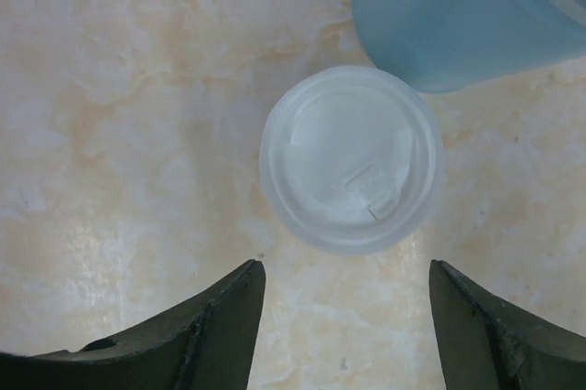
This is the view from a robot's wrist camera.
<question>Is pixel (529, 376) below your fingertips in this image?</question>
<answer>yes</answer>
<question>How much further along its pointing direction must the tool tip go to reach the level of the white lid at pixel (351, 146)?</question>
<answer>7.9 cm</answer>
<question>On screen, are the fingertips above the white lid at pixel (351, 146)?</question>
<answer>no</answer>
